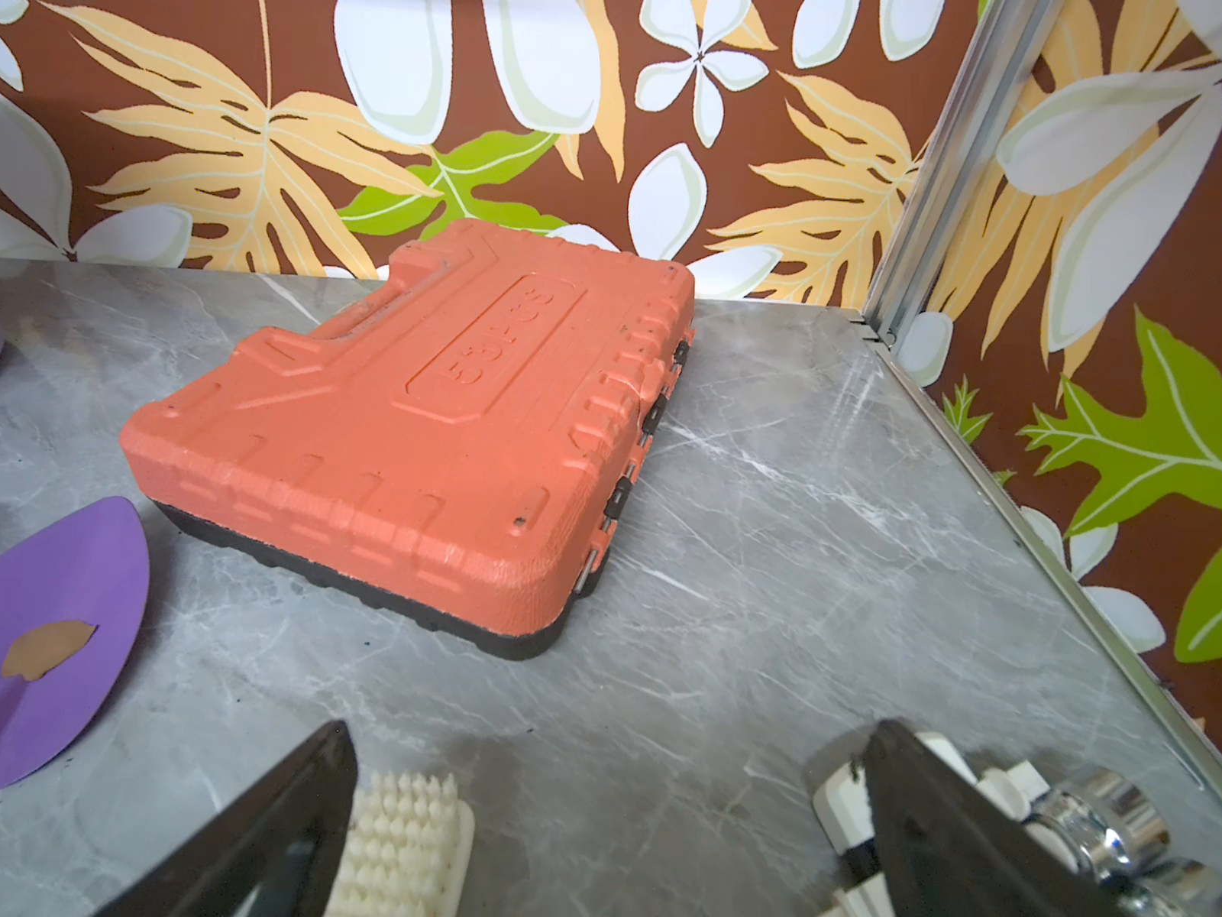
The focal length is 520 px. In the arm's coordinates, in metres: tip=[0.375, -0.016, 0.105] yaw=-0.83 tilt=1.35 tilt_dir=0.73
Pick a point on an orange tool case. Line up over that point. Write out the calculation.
Orange tool case: pixel (415, 421)
Spot straight below the gripper: (586, 898)
Error right in the image ≈ -0.080 m
Error up in the image ≈ 0.134 m
Image right, in the arm's axes = (cos(yaw), sin(yaw)) = (cos(-0.83), sin(-0.83)) = (0.675, -0.738)
Image up, in the arm's axes = (-sin(yaw), cos(yaw)) = (0.738, 0.675)
Move = error right * image right + error up * image up = -0.080 * (0.675, -0.738) + 0.134 * (0.738, 0.675) = (0.045, 0.149) m
Goal = tip + move = (0.375, -0.016) + (0.045, 0.149) = (0.420, 0.133) m
Length of the move = sqrt(0.045^2 + 0.149^2) = 0.156 m
Lined up before moving (within 0.02 m)? 0.156 >= 0.02, so no
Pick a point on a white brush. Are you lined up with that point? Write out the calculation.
White brush: pixel (408, 840)
Spot straight below the gripper: (586, 898)
Error right in the image ≈ -0.050 m
Error up in the image ≈ 0.005 m
Image right, in the arm's axes = (cos(yaw), sin(yaw)) = (cos(-0.83), sin(-0.83)) = (0.675, -0.738)
Image up, in the arm's axes = (-sin(yaw), cos(yaw)) = (0.738, 0.675)
Move = error right * image right + error up * image up = -0.050 * (0.675, -0.738) + 0.005 * (0.738, 0.675) = (-0.030, 0.040) m
Goal = tip + move = (0.375, -0.016) + (-0.030, 0.040) = (0.345, 0.024) m
Length of the move = sqrt((-0.030)^2 + 0.040^2) = 0.050 m
Lined up (within 0.02 m)? 0.050 >= 0.02, so no
